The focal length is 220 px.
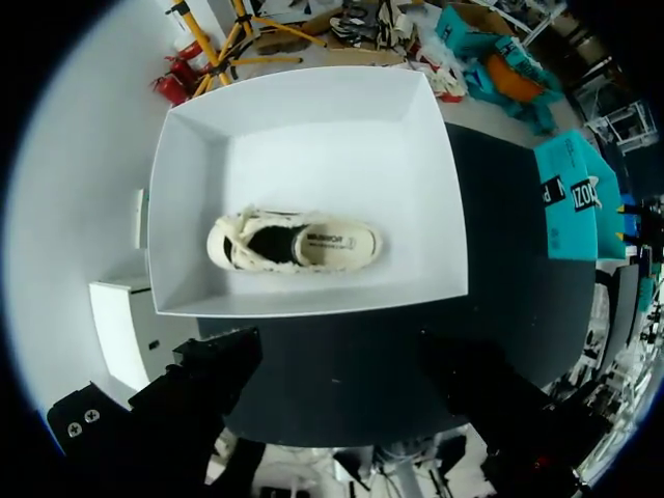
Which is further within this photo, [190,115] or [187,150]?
[187,150]

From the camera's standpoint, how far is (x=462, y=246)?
0.211 meters

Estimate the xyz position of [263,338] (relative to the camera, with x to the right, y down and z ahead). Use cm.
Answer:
(-13.5, 14.1, 34.1)

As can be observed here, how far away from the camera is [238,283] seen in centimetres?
33.5

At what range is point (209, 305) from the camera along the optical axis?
0.811ft

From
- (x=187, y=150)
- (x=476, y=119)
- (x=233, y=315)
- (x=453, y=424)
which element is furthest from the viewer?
(x=476, y=119)

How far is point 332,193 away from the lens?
339 mm

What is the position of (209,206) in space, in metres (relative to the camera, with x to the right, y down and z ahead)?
(-0.238, -0.090, 0.334)

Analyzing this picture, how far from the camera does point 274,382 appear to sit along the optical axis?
0.343 metres

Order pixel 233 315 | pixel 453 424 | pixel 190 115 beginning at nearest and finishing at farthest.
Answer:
pixel 233 315 → pixel 190 115 → pixel 453 424

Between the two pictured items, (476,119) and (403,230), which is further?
(476,119)

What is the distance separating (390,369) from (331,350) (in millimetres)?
114

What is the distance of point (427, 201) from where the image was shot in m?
0.290

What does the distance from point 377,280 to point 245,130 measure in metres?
0.352

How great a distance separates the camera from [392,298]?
0.240m

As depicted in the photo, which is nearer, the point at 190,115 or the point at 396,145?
the point at 190,115

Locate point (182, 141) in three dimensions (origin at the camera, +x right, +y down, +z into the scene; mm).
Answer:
(-255, -184, 243)

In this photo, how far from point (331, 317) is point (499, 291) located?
333mm

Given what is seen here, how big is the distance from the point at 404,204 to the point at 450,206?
0.122m

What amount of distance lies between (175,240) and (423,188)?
0.373 m

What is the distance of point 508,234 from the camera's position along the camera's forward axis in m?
0.352

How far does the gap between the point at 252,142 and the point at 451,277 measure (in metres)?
0.385

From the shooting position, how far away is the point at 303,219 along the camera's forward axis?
25.5 cm
